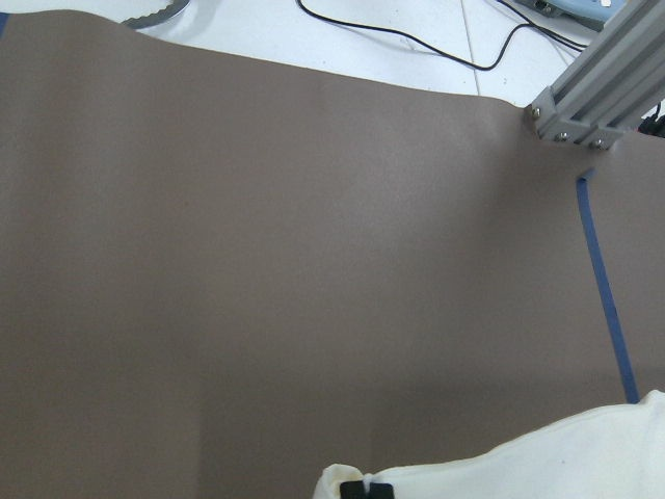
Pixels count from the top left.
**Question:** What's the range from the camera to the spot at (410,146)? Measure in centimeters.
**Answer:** 33.5 cm

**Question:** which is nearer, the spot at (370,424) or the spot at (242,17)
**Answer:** The spot at (370,424)

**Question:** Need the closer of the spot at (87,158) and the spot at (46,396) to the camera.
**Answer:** The spot at (46,396)

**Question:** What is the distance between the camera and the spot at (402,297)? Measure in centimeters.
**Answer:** 28.5 cm

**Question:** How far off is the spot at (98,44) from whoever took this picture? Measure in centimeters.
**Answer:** 29.9 cm

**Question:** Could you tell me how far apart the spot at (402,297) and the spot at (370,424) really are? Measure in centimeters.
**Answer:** 7.5 cm

